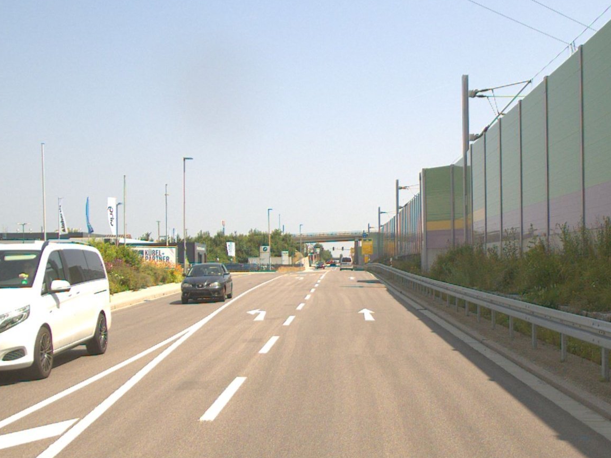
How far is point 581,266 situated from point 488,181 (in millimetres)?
16311

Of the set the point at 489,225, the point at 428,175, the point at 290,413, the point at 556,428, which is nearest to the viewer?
the point at 556,428

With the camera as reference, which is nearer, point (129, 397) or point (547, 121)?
point (129, 397)

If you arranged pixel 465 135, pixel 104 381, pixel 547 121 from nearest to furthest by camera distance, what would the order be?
pixel 104 381
pixel 547 121
pixel 465 135

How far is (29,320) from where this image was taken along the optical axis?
40.2 feet

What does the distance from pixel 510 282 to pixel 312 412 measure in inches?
672

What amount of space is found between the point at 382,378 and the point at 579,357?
363 cm

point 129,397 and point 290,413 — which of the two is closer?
point 290,413

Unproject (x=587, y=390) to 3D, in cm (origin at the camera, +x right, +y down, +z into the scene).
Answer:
(328, 178, 973)

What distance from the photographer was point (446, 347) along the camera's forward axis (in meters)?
15.1

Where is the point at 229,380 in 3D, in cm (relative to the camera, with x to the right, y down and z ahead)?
(-98, 186, 1104)

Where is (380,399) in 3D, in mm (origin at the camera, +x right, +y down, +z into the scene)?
(832, 1807, 9436)

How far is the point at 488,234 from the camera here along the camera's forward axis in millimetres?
36437

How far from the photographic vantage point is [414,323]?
20.8m

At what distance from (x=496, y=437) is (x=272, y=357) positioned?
21.5ft

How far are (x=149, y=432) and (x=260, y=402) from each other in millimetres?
1772

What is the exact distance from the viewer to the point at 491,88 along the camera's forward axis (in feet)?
143

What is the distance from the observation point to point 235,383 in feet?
35.2

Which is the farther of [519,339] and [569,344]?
[519,339]

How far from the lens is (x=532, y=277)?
21.3m

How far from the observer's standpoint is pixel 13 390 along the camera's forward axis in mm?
11149

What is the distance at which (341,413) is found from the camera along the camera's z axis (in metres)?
8.67

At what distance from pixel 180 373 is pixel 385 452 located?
5.72 metres
